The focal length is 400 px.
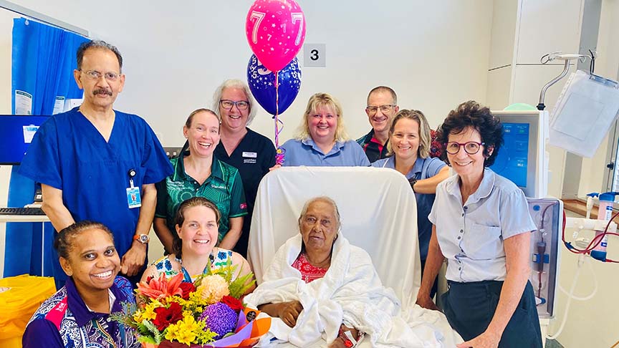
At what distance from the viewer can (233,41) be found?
332 cm

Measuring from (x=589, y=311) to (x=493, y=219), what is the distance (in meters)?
1.39

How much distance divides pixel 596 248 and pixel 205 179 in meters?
1.86

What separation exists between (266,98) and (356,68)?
4.20 feet

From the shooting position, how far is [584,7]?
2836 mm

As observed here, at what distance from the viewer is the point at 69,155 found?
1.66 metres

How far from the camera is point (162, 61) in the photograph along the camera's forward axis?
3.34 meters

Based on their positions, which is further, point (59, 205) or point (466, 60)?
point (466, 60)

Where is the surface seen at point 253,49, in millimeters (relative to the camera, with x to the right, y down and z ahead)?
(-299, -669, 2162)

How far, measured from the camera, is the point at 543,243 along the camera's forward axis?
167cm

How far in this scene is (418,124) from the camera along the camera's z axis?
204cm

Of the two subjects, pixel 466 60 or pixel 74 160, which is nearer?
pixel 74 160

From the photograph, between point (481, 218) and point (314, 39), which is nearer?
point (481, 218)

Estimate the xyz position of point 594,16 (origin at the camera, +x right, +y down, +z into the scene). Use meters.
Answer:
(2.01, -1.11, 2.83)

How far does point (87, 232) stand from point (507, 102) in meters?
2.88

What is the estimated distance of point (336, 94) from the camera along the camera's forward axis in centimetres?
340

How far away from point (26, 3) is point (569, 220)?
402 cm

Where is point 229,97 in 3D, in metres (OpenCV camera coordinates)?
(-0.44, -0.42, 2.23)

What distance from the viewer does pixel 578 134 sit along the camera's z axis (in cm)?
198

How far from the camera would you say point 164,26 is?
3.30 metres

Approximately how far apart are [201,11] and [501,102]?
8.20 ft
